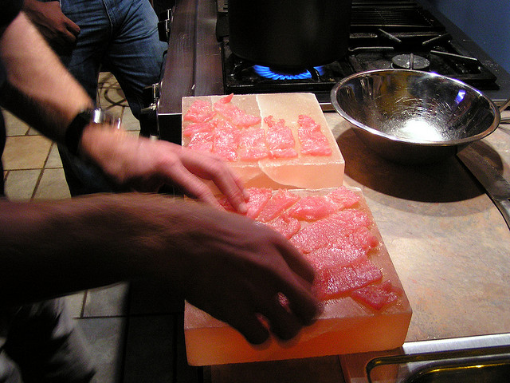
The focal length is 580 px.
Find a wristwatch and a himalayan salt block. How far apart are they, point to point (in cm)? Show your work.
Wristwatch: at (85, 121), depth ≈ 64.7 cm
Himalayan salt block: at (318, 337), depth ≈ 49.4 cm
Gap in the image plane ≈ 31.8 cm
Depth gap = 64.7 - 49.4 = 15.3 cm
Straight-line distance = √(gap in the image plane² + depth gap²) = √(31.8² + 15.3²) = 35.3 cm
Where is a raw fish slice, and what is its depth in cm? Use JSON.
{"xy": [330, 229], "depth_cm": 56.8}
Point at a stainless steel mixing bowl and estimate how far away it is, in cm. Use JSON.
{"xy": [413, 114], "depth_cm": 76.5}
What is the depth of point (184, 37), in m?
1.031
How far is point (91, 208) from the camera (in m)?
0.409
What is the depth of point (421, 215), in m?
0.653
